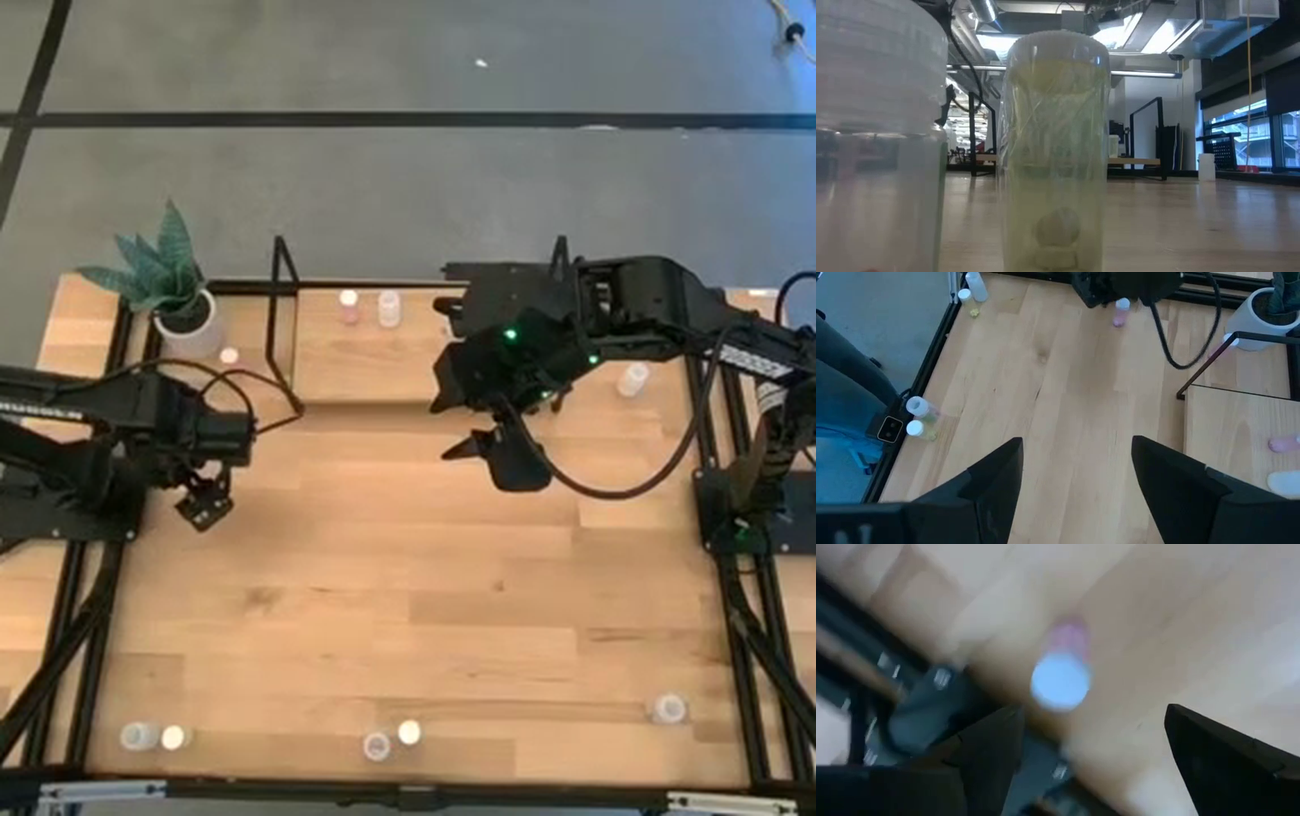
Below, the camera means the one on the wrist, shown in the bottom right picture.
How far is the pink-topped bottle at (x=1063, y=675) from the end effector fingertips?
2.5 cm
